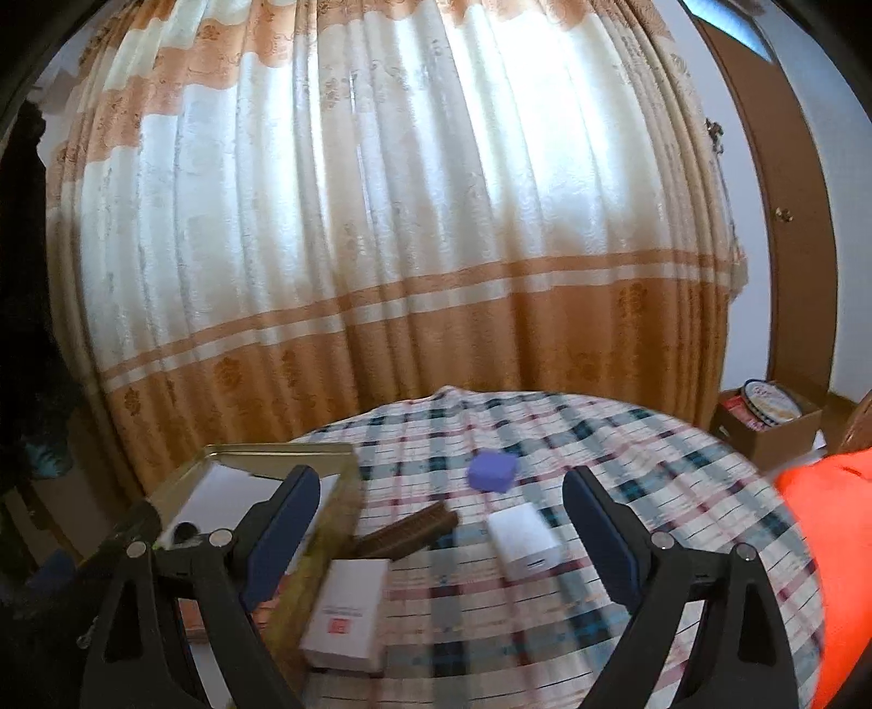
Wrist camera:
Is the brown bar sitting left or right of the tray seen at 273,453 in the photo?
Answer: right
Which way along the image's horizontal axis does the white box seen at 526,540 need to go to meet the white carton seen at 349,619? Reply with left or right.
Answer: left
Keeping the tray seen at 273,453 where it is, which way must the purple cube seen at 492,470 be moved to reach it, right or left?
Answer: left
When the white carton seen at 349,619 is moved to the tray seen at 273,453, is the motion up or down in the image?
Answer: up
Would the purple cube seen at 492,470 be narrow enough to fit between fingers spread 0.09 metres apart?
Answer: yes
When the white carton seen at 349,619 is the comparison point, does the brown bar sit closer to the camera or farther from it?
Answer: farther
The tray seen at 273,453 is fixed. To meet it, should the white box seen at 526,540 go farther from the camera or closer to the camera? Reply with one of those two words.
Answer: farther
